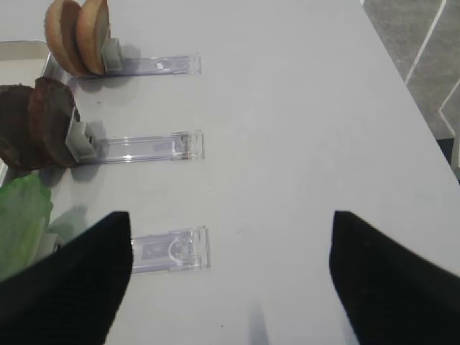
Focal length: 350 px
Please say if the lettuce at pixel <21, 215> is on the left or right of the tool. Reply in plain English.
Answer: I'd say left.
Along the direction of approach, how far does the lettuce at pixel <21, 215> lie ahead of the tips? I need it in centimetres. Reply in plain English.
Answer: 13.6cm more.
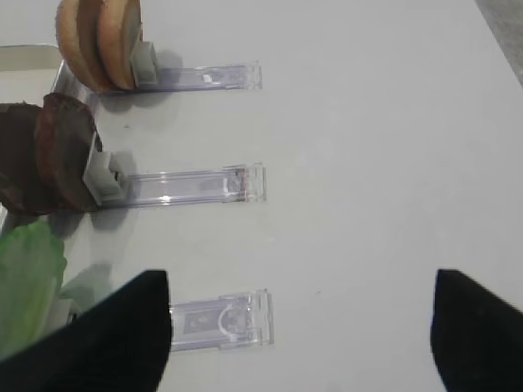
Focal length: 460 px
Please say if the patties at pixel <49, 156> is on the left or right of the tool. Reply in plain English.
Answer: I'd say left.
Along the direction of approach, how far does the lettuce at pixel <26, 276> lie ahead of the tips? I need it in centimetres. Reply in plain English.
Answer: 13.6cm more.
